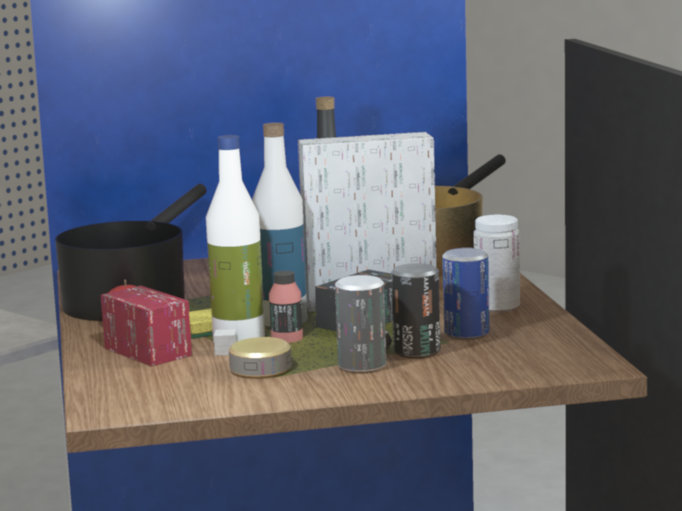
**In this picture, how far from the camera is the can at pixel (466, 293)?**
The depth is 7.5 feet.

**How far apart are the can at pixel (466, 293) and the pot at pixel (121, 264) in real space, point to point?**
Just about 1.8 feet.

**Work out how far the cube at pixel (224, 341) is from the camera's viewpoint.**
The cube at pixel (224, 341) sits about 7.4 feet away.

